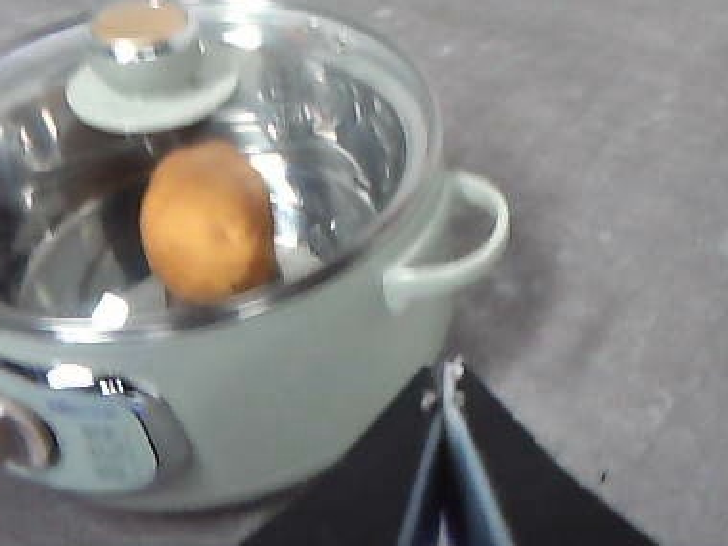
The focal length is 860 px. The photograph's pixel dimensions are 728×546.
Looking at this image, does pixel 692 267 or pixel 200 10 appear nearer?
pixel 200 10

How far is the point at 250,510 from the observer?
0.412 metres

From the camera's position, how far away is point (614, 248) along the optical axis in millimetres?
513

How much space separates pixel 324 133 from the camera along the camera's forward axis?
465 mm

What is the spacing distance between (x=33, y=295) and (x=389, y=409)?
0.365 m

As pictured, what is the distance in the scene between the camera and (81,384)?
32.5 cm

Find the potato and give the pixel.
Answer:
(209, 219)

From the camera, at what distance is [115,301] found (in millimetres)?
470

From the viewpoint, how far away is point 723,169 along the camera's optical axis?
0.555 metres

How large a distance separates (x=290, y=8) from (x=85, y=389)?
0.228 meters

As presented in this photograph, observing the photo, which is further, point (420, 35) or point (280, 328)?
point (420, 35)

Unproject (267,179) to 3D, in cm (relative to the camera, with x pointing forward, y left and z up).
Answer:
(48.6, 5.4, 5.3)

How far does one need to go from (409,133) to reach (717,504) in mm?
222

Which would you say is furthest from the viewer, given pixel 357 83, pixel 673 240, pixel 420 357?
pixel 673 240

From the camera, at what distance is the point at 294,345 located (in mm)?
334

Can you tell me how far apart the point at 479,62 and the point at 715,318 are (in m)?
0.296

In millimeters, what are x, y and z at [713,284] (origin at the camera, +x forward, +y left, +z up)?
(485, -201, -7)

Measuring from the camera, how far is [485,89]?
0.641 metres
